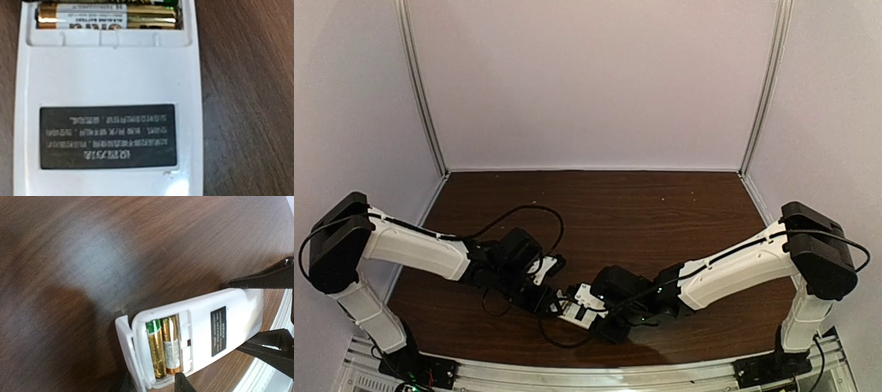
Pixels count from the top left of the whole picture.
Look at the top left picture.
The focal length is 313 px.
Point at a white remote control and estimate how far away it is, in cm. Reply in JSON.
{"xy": [107, 163], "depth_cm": 8.0}
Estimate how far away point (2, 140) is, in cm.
9.9
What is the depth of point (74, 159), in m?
0.080
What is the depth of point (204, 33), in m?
0.109
